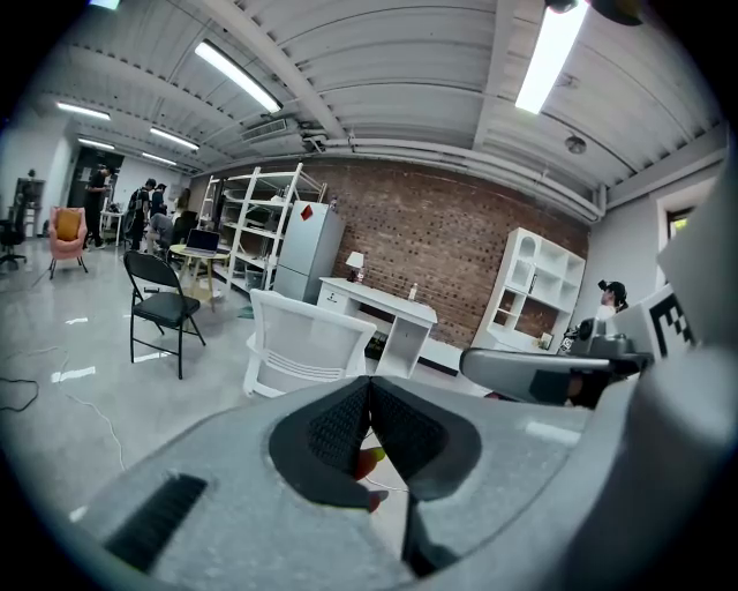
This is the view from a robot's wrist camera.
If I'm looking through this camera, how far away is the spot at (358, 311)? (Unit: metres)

2.104m.

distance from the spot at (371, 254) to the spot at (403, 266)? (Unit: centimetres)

44.5cm.

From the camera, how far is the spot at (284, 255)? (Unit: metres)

2.007m.

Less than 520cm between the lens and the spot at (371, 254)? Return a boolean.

True

